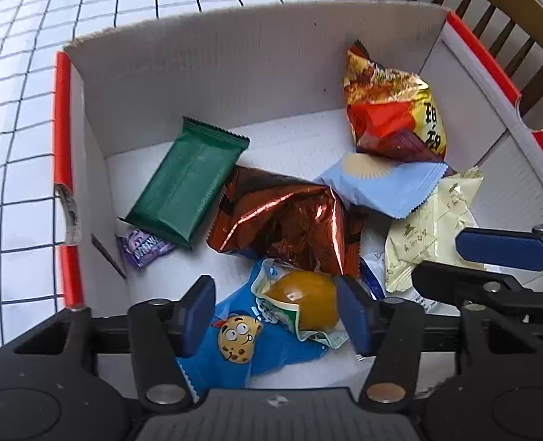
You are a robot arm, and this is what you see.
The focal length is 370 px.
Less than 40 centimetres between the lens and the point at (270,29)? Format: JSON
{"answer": true}
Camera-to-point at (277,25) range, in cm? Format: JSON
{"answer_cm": 21}
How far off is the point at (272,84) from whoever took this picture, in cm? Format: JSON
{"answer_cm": 26}
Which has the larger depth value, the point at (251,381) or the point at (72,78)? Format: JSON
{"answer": "point at (251,381)"}
